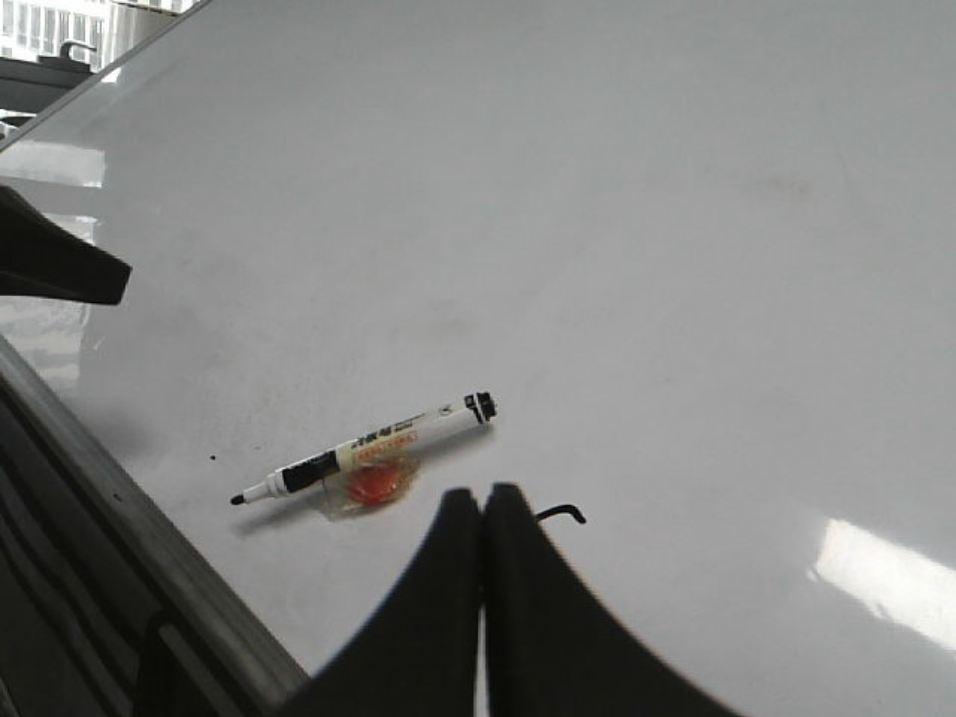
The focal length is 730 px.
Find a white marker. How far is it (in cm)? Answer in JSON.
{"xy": [420, 432], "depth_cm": 35.9}
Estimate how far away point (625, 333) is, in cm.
38.0
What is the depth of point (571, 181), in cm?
47.0
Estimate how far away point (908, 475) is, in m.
0.293
